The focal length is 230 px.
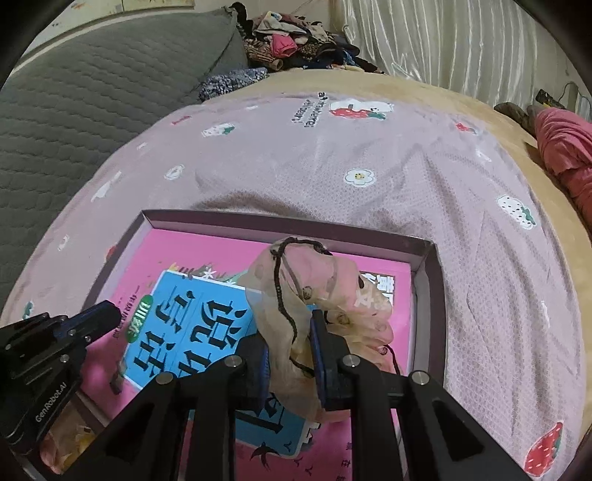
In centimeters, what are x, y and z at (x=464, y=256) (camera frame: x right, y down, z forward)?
(15.7, -0.2, 16.6)

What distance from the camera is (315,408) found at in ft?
0.334

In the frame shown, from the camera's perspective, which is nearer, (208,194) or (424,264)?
(424,264)

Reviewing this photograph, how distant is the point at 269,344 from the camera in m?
0.090

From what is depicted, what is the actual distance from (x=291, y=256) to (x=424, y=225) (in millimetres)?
153

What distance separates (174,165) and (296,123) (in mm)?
224

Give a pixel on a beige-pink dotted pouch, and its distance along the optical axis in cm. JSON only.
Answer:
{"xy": [333, 292], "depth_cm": 10.3}

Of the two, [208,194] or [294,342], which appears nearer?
[294,342]

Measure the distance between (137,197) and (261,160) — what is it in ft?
0.669

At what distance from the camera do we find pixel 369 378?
2.53 inches

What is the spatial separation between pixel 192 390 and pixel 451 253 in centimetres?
21.3

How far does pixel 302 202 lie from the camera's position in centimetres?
21.9

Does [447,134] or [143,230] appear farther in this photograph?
[447,134]

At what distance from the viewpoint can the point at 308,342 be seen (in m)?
0.090

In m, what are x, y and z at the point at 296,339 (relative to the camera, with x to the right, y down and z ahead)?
(0.001, 0.033, 0.089)

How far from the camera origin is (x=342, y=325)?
0.103m

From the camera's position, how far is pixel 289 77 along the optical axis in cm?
81.6

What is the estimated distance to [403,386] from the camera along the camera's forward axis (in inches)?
2.47

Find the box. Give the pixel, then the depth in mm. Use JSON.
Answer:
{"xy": [426, 273], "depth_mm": 154}

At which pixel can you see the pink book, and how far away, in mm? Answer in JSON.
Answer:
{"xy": [207, 259], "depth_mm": 202}
